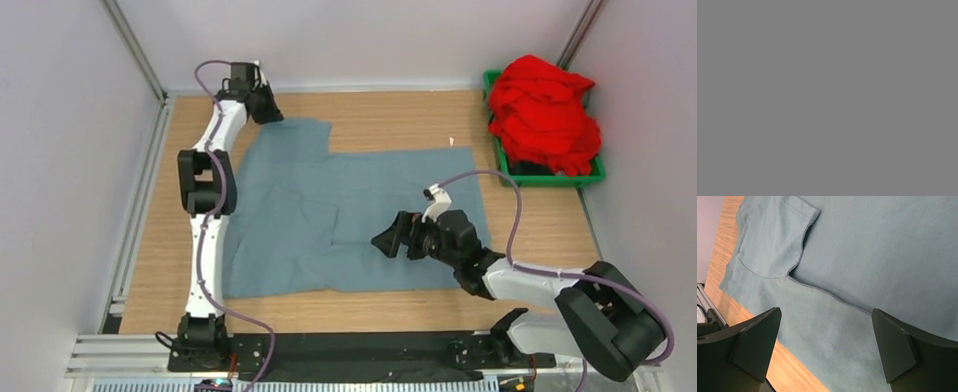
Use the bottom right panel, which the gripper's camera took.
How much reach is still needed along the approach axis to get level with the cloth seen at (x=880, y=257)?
Roughly 6.2 cm ahead of the tips.
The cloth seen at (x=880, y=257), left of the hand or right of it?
It's right for the cloth seen at (x=880, y=257).
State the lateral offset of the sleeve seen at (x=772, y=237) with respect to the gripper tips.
From here, 10.8 cm to the left.
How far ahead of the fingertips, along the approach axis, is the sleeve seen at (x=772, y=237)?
Estimated 20.6 cm.
